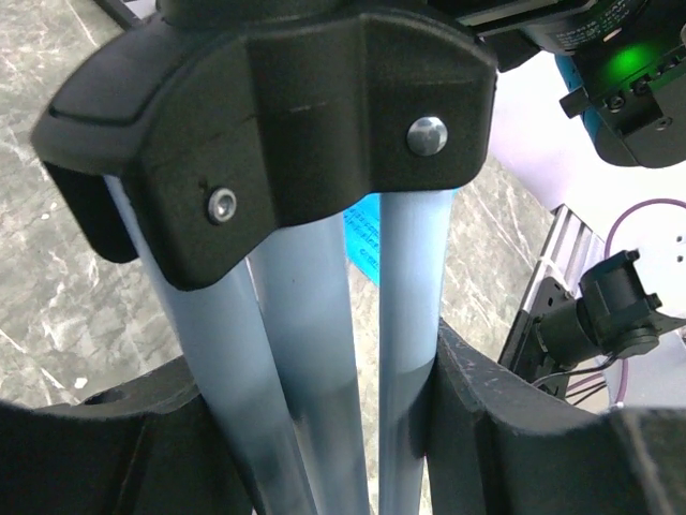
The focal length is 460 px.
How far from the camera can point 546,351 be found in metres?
0.49

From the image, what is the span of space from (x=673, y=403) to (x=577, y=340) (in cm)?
27.3

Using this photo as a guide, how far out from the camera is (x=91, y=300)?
1.040 ft

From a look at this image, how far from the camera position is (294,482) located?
9.4 cm

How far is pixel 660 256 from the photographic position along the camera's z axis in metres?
0.39

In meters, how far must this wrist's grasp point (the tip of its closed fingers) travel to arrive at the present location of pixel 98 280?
0.24

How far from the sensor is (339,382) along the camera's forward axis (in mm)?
91

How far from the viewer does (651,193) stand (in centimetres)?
64.0

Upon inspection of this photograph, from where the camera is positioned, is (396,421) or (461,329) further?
(461,329)

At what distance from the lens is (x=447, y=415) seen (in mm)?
89

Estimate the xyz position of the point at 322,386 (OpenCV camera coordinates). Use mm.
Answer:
(-4, 25, 89)

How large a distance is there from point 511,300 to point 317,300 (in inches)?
19.74

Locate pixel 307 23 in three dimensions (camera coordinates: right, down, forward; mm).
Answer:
(-4, -28, 55)

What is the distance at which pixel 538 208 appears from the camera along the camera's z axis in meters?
0.68

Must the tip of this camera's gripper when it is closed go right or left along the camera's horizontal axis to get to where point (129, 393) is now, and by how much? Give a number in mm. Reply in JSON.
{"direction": "left", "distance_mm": 38}

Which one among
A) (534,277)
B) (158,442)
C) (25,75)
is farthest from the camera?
(534,277)

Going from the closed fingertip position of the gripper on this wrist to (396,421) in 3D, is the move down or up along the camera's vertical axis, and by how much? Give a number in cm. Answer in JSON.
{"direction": "down", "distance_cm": 1.9}

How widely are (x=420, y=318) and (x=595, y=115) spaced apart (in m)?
0.16

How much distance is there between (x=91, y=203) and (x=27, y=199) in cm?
33.0

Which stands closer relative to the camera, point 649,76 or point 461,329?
point 649,76

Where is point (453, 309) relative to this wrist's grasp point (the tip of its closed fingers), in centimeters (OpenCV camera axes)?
(11.5, 3.6, 33.1)

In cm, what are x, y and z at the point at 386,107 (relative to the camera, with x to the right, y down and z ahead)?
(0.6, -2.0, 6.3)

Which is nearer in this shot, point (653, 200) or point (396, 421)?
point (396, 421)

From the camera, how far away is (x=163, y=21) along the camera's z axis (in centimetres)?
5.8

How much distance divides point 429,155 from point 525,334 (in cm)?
48.7

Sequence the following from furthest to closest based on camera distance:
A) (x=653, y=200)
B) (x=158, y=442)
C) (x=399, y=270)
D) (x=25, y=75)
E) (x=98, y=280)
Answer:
(x=653, y=200)
(x=25, y=75)
(x=98, y=280)
(x=399, y=270)
(x=158, y=442)

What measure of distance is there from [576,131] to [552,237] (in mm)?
157
